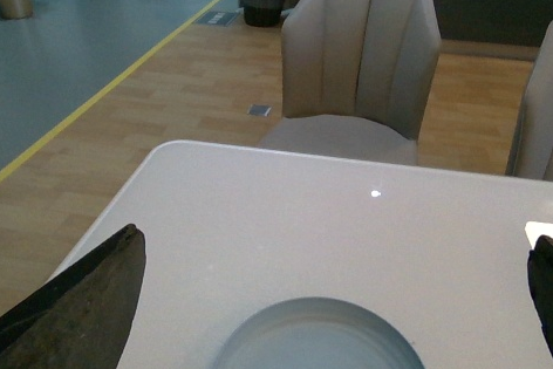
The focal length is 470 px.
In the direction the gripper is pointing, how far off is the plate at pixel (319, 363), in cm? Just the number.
21.0
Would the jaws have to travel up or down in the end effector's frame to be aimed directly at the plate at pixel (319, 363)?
down
